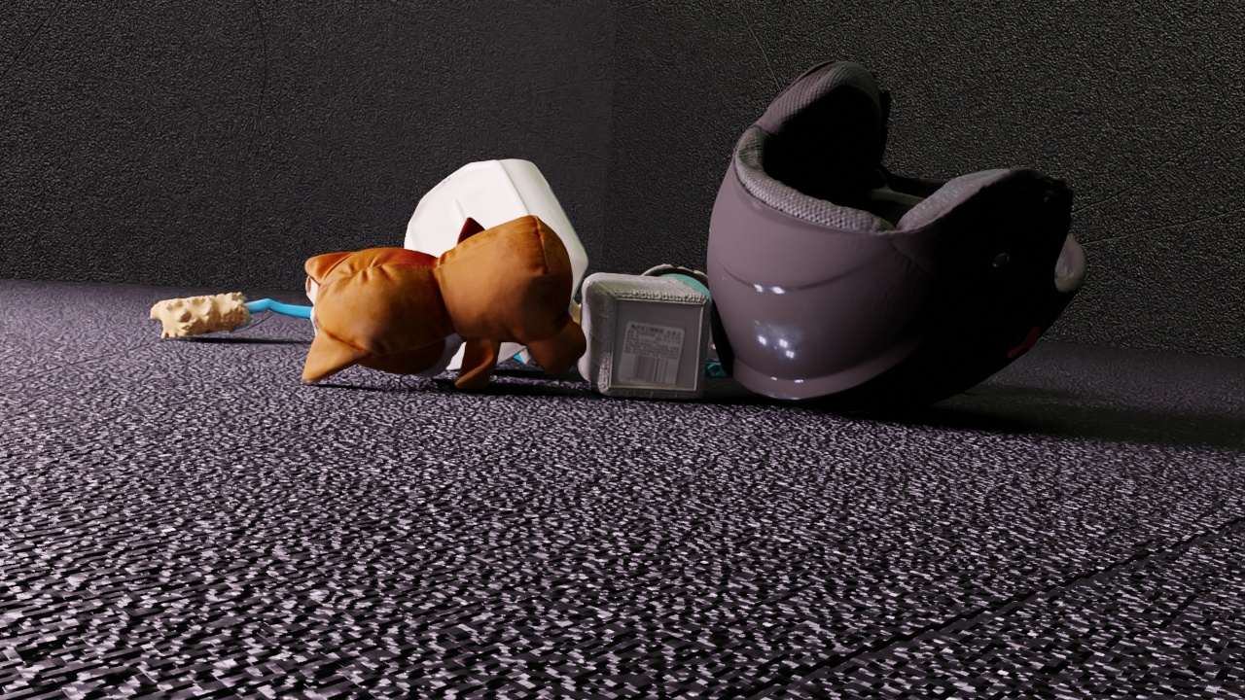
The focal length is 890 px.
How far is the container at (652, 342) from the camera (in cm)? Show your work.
Opposite edges: (582, 330), (710, 330)
True span ~ 9.9 cm
Apparent span = 710 - 582 = 128 px
Depth = focal length * true span / apparent span = 890 * 9.9 / 128 = 68.8 cm
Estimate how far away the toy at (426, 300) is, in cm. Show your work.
Opposite edges: (302, 377), (580, 327)
True span ~ 20.7 cm
Apparent span = sqrt((580 - 302)**2 + (377 - 327)**2) = 282 px
Depth = focal length * true span / apparent span = 890 * 20.7 / 282 = 65.3 cm
